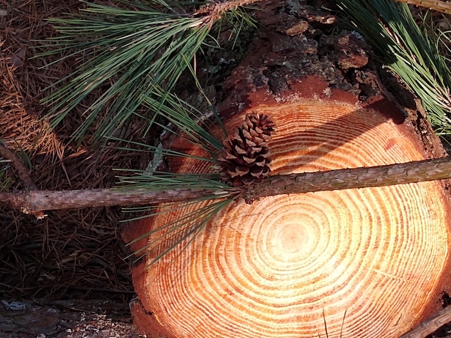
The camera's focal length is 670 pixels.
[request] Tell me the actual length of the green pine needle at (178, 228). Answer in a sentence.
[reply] I'd say 11.5 cm.
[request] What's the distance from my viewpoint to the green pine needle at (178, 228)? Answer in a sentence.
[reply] It's 69.5 cm away.
